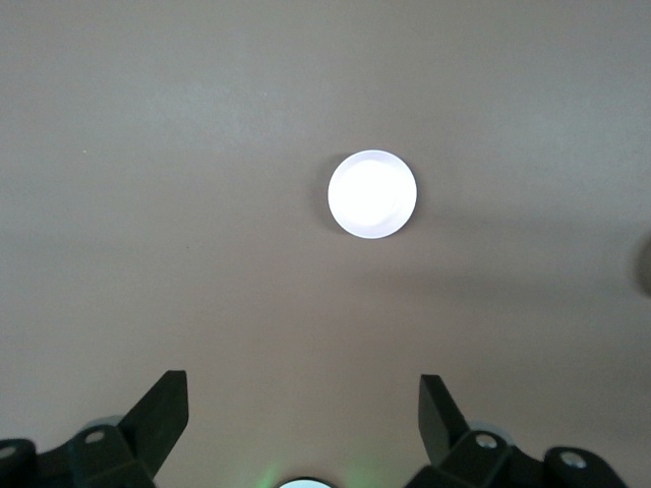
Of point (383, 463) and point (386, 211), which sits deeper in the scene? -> From the camera's viewpoint, the farther of point (383, 463) and point (386, 211) is point (383, 463).
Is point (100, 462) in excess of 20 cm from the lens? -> No.
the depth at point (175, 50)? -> The camera sees point (175, 50) at a depth of 55.3 cm.
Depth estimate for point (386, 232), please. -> Point (386, 232) has a depth from the camera of 56.6 cm.
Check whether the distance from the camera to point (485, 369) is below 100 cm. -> Yes.
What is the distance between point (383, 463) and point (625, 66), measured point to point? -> Measured in 3D, the distance from point (383, 463) to point (625, 66) is 70.4 cm.
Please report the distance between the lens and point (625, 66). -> The estimated depth of point (625, 66) from the camera is 52.8 cm.
